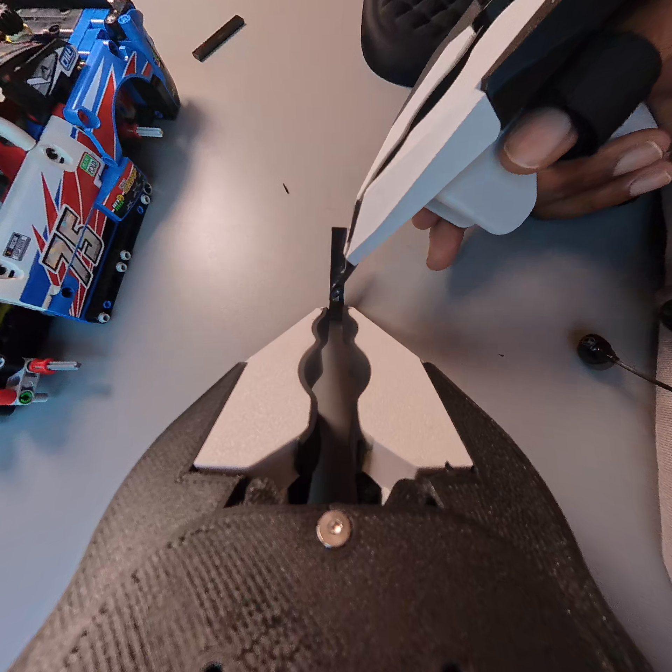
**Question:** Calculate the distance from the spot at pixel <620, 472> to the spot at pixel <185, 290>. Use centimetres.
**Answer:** About 24.1 centimetres apart.

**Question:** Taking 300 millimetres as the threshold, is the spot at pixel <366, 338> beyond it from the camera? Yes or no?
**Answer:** no

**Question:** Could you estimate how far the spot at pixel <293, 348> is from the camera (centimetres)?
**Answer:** It's about 10.2 centimetres away.

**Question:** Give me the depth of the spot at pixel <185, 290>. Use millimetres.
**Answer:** That's 169 millimetres.

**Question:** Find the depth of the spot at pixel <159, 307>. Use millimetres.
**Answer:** 167 millimetres, roughly.

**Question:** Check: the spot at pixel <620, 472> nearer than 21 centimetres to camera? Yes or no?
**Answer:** yes

